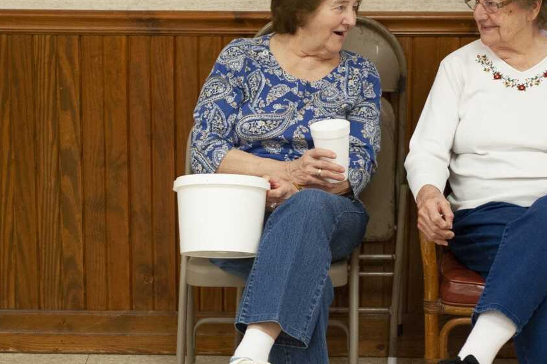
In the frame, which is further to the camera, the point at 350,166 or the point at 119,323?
the point at 119,323

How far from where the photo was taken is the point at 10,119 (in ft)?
10.3

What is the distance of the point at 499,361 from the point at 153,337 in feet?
3.25

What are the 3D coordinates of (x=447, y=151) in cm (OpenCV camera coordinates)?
(41, -7, 268)

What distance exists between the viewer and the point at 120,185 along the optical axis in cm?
318

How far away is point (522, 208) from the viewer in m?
2.58

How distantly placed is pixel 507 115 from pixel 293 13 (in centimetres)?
57

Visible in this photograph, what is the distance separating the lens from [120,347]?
3.22 meters

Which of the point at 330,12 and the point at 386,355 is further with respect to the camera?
the point at 386,355

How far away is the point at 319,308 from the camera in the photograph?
2.39 metres

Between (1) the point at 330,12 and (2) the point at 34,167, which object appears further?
(2) the point at 34,167

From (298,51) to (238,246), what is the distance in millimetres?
598

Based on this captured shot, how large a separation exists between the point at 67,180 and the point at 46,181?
61 mm

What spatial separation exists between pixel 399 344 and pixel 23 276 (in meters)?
1.10

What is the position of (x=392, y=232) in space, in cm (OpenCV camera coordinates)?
(31, 13, 297)

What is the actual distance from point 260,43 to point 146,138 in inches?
21.1

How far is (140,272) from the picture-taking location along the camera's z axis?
322 cm

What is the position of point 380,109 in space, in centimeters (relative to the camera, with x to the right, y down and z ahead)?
(27, -18, 280)

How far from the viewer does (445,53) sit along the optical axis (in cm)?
308

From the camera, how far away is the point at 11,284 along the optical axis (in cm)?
323

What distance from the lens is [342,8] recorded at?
8.83 feet
